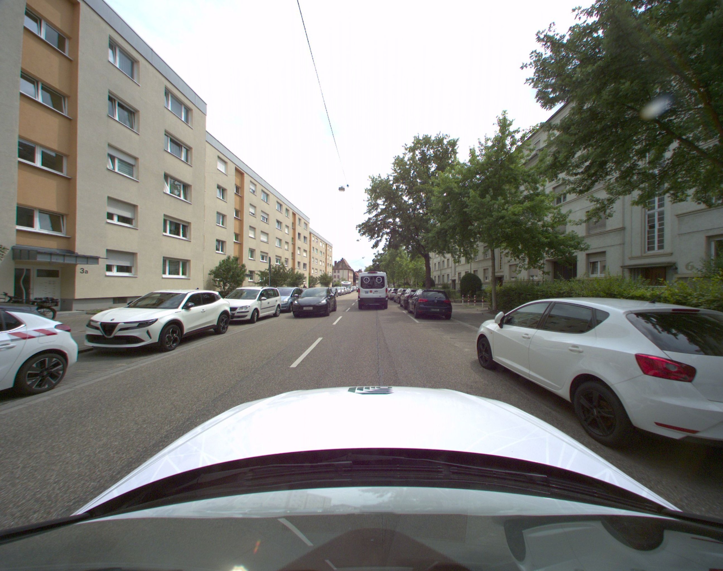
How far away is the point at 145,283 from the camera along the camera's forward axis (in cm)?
1643

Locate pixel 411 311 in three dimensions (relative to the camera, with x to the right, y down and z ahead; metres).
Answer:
(2.59, 1.55, 15.72)

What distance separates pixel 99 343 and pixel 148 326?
974mm

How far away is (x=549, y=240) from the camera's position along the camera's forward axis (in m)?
14.5

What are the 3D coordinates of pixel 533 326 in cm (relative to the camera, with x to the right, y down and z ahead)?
(241, 60, 389)

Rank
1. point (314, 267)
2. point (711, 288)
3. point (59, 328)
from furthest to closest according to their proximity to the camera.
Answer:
point (314, 267) > point (711, 288) > point (59, 328)

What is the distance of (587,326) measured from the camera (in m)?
3.09

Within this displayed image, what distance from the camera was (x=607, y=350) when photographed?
2699 millimetres

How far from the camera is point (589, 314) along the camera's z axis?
3.08 meters

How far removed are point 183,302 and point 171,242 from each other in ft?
45.2

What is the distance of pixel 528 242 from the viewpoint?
14.8 meters

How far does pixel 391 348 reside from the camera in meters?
6.87

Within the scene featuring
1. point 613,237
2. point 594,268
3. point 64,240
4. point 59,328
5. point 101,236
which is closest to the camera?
point 59,328

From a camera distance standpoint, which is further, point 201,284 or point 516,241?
point 201,284

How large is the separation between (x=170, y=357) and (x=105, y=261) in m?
12.2

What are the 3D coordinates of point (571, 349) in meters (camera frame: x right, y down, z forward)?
(2.32, 0.73, 3.06)

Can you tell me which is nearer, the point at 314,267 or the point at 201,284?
the point at 201,284

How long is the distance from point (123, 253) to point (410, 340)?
671 inches

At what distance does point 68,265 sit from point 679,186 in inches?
903

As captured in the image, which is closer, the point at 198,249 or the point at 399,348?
the point at 399,348

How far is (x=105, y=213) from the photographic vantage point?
1404 centimetres

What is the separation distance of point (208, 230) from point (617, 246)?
106 ft

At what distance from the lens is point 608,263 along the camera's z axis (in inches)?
693
